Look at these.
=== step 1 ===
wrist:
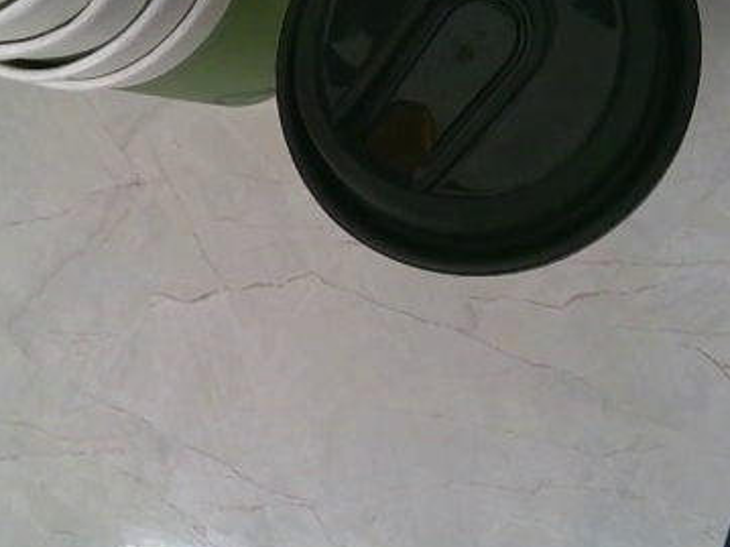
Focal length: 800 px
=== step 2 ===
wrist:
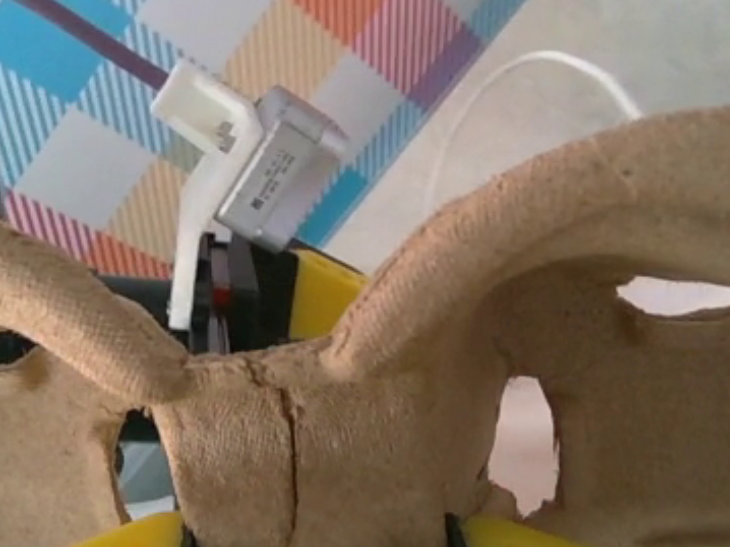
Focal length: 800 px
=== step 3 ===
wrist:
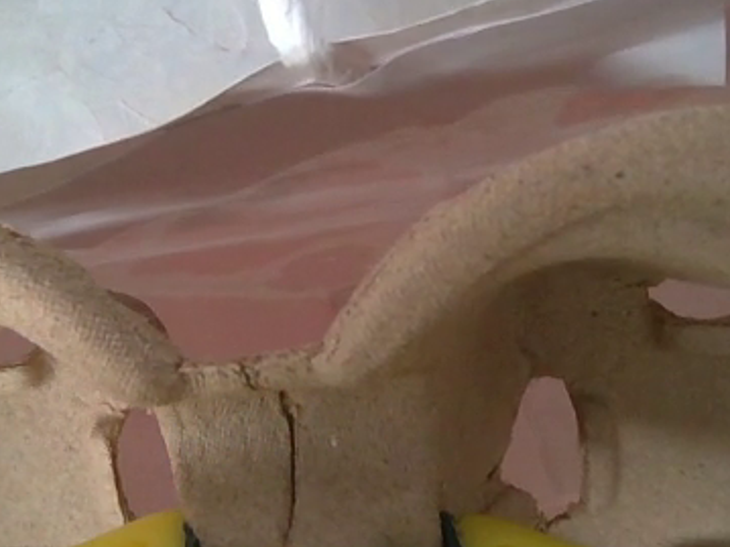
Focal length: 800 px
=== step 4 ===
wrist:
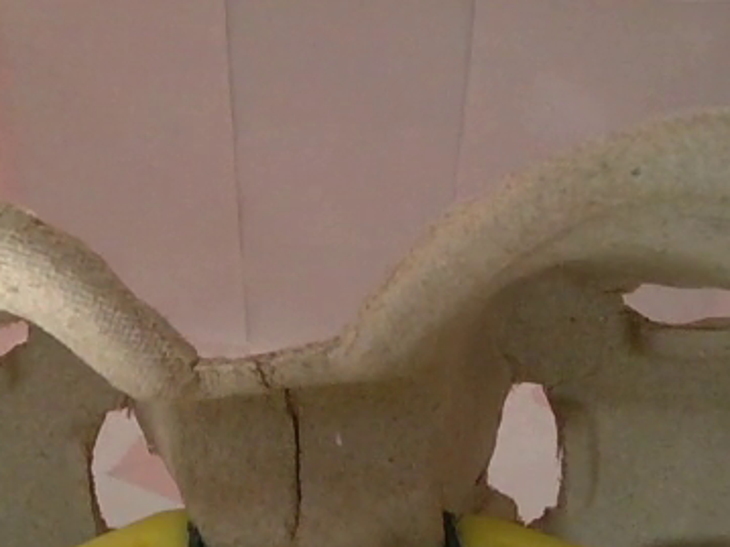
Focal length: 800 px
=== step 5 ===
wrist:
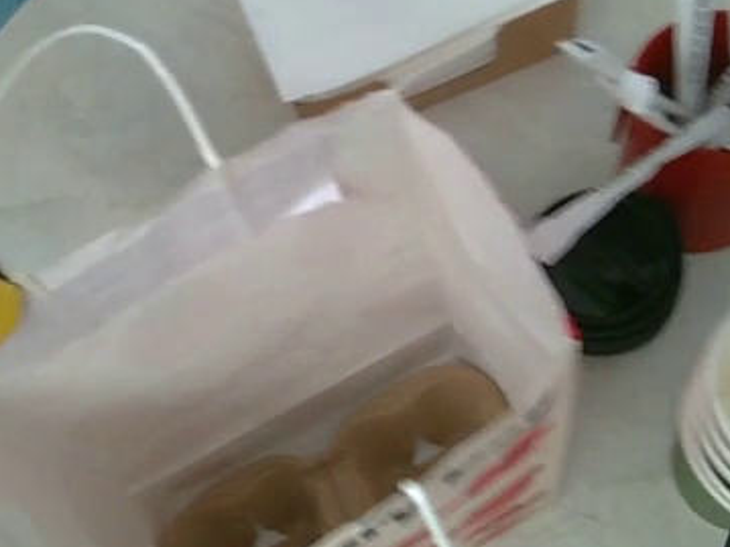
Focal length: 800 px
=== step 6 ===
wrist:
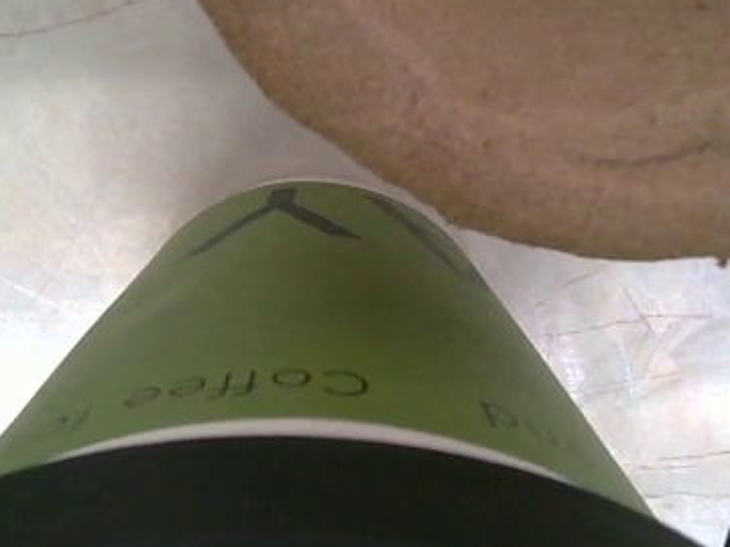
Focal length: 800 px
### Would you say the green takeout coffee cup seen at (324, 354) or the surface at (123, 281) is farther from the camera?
the surface at (123, 281)

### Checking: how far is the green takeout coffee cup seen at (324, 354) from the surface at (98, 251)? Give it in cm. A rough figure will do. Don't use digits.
nine centimetres

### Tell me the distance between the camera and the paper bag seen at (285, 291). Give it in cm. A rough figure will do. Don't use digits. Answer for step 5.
thirty-eight centimetres

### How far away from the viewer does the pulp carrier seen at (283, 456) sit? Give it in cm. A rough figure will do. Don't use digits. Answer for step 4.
eight centimetres

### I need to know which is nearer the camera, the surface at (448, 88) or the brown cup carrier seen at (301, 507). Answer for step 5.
the brown cup carrier seen at (301, 507)

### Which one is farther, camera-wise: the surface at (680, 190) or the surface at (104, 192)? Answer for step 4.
the surface at (104, 192)

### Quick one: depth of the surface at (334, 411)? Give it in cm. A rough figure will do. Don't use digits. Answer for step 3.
eight centimetres

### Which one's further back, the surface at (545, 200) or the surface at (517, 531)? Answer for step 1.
the surface at (517, 531)

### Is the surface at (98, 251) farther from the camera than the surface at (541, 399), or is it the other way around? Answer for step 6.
the surface at (98, 251)

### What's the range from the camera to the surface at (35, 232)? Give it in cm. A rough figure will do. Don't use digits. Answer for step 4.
seven centimetres

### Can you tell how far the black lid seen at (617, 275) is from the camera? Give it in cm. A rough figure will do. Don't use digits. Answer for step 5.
forty-seven centimetres

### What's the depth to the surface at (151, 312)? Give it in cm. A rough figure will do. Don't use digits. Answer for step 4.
eight centimetres

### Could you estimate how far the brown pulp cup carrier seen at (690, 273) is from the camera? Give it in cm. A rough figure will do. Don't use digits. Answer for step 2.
eight centimetres

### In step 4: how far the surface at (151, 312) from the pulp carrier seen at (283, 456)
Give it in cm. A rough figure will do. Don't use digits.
two centimetres

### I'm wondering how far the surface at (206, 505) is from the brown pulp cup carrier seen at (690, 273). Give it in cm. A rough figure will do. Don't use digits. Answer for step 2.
five centimetres

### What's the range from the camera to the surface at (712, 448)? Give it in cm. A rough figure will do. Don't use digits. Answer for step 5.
thirty-three centimetres

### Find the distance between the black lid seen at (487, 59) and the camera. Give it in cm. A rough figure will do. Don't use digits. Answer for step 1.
sixteen centimetres

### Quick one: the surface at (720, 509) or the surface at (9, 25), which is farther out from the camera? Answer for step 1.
the surface at (720, 509)

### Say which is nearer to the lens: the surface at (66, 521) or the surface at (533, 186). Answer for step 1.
the surface at (533, 186)

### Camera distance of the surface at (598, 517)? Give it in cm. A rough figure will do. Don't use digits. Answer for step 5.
forty-six centimetres

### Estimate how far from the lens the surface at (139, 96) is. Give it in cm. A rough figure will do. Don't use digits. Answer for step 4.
twenty-two centimetres

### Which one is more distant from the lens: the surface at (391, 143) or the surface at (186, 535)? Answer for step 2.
the surface at (391, 143)

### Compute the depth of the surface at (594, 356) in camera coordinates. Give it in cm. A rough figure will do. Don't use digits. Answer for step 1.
twenty-seven centimetres

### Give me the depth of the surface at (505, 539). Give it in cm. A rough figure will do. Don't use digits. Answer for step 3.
eight centimetres

